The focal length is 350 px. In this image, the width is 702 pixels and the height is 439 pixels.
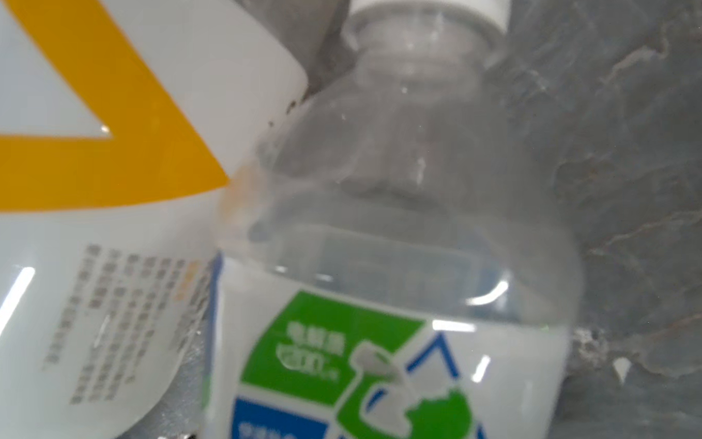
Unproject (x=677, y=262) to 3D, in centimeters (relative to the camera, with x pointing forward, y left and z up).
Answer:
(9.3, -8.9, -1.1)

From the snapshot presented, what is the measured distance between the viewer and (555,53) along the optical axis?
3.82 inches

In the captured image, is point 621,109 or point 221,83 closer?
point 221,83

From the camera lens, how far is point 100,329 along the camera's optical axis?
0.06 metres

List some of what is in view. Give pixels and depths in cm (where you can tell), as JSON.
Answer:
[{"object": "green-and-blue-labelled bottle", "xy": [378, 275]}, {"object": "white bottle", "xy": [39, 184], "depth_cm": 5.4}]

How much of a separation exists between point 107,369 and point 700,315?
0.479 feet

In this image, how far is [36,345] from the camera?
2.33 inches

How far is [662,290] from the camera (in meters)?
0.09

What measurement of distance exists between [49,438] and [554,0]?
5.92 inches

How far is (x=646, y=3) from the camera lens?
92mm

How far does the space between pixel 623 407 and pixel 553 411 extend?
19 mm

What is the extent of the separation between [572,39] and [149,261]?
11.3 centimetres

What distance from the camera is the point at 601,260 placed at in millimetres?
97

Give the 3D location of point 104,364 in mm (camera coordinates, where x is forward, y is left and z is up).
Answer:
(65, 47, -26)

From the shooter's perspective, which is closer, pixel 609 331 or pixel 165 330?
pixel 165 330

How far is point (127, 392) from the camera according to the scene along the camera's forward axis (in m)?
0.07

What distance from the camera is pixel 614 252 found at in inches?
3.79
